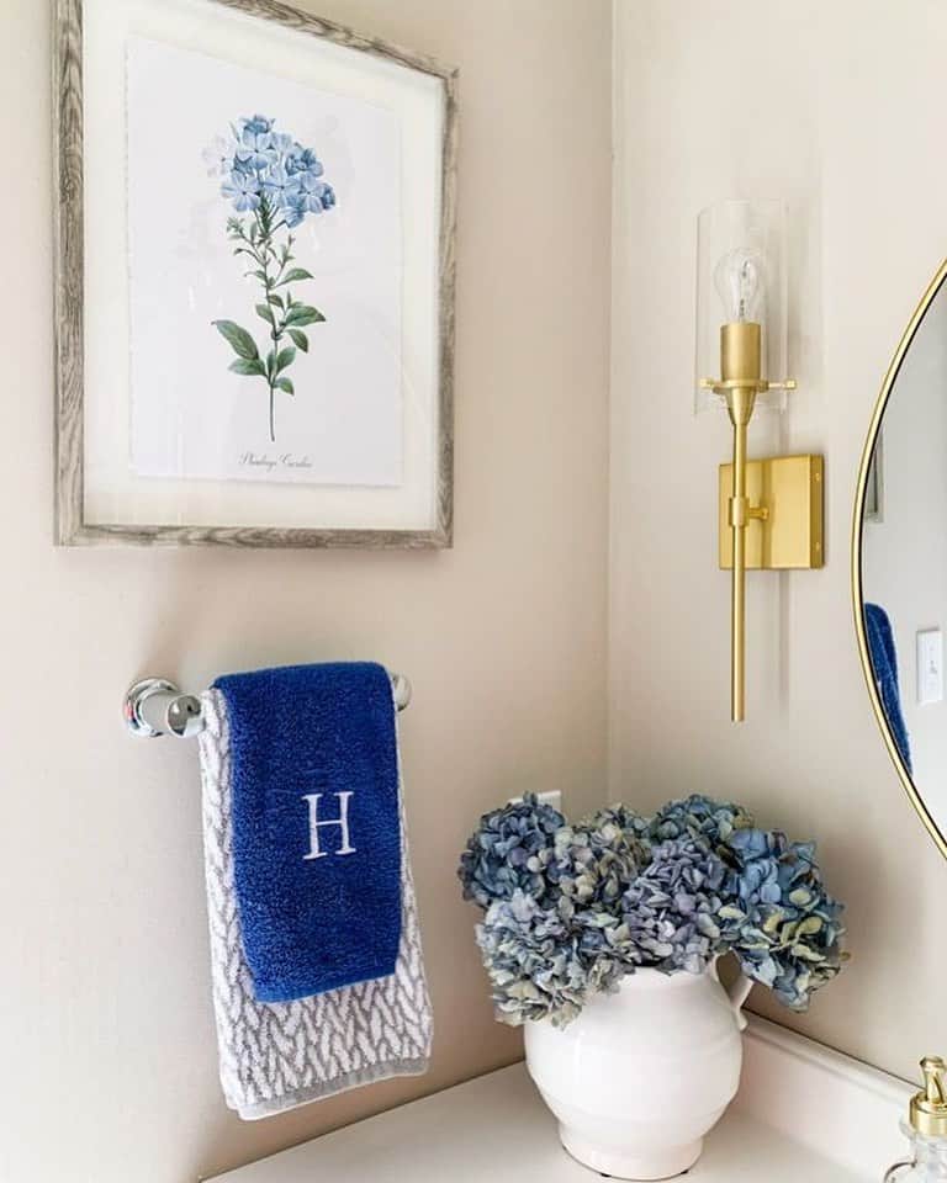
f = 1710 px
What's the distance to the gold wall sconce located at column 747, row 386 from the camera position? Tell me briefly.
1.67 m from the camera.
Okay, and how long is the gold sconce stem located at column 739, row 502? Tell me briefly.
close to 0.39 m
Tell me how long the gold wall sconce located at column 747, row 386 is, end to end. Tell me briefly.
About 0.51 m, I think.
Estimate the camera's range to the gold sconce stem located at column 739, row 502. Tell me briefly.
1.70 m from the camera.
